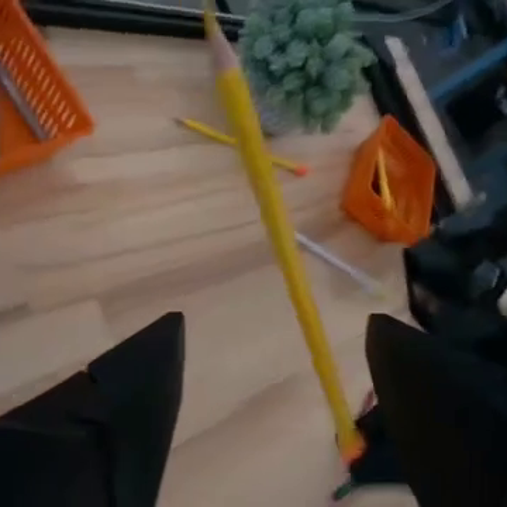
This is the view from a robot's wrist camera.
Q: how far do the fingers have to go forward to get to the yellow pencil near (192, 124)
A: About 0.398 m, forward only.
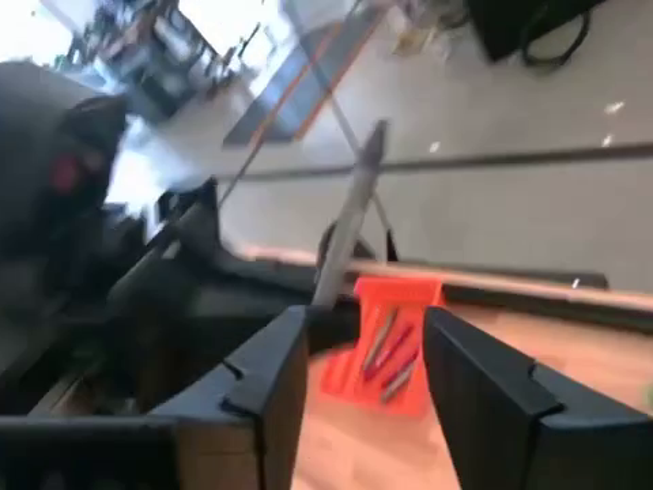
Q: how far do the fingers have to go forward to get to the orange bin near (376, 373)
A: About 0.339 m, forward only.
